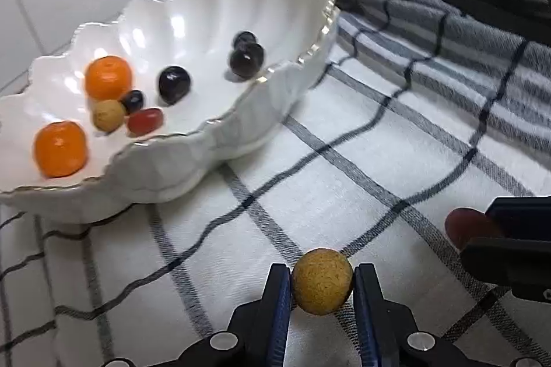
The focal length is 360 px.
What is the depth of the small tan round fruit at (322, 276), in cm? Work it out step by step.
Real size ≈ 2.2 cm
Edges: (322, 248), (322, 314)
Apparent size = 314 − 248 = 66 px
Depth = focal length × real size / apparent size = 360 × 2.2 / 66 = 12.0 cm
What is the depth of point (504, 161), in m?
0.18
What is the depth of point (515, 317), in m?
0.13
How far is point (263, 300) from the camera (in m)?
0.10
